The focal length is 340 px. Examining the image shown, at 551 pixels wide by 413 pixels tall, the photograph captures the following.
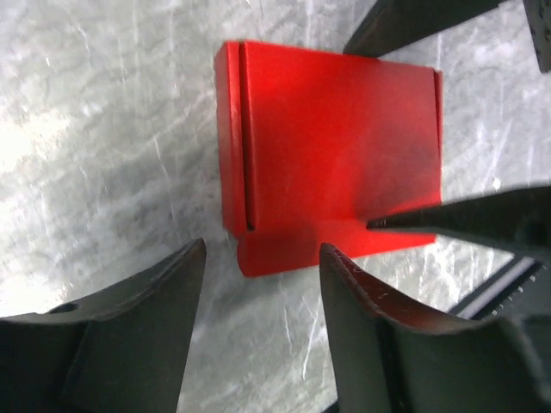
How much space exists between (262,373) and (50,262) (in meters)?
0.12

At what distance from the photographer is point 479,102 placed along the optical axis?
9.93 inches

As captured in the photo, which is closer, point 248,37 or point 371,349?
point 371,349

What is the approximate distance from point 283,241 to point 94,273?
0.08 meters

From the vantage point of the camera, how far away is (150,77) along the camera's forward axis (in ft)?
0.48

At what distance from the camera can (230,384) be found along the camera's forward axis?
0.590ft

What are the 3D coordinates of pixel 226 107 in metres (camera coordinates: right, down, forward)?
(-0.020, -0.043, 0.143)

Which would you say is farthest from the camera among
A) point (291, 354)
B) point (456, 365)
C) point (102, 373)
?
point (291, 354)

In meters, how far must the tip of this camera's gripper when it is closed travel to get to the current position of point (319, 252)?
0.03

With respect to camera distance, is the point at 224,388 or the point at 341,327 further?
the point at 224,388

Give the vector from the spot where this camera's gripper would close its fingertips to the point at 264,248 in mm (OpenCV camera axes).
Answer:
(2, 0, 1)

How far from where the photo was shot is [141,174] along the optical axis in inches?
5.88

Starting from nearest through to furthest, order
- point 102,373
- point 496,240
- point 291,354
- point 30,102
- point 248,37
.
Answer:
point 102,373, point 496,240, point 30,102, point 248,37, point 291,354

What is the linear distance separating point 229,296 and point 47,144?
10.6 centimetres

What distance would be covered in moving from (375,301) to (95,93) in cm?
13.3

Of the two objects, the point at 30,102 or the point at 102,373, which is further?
the point at 30,102

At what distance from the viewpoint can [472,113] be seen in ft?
0.82

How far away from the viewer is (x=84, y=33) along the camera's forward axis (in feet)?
0.44

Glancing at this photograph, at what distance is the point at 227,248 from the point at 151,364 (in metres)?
0.09

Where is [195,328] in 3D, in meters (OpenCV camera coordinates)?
(-0.040, 0.060, 0.168)

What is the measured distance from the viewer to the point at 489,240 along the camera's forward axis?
10.1cm

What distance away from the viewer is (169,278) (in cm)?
10.1

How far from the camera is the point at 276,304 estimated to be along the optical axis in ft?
0.62

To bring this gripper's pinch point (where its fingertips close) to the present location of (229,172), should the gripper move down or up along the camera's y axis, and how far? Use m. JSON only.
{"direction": "up", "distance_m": 0.033}

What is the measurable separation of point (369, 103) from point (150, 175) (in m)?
0.11

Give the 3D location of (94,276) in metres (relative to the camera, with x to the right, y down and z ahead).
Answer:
(-0.078, 0.029, 0.145)

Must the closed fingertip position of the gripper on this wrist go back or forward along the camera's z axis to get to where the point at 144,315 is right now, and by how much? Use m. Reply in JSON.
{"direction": "back", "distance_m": 0.066}
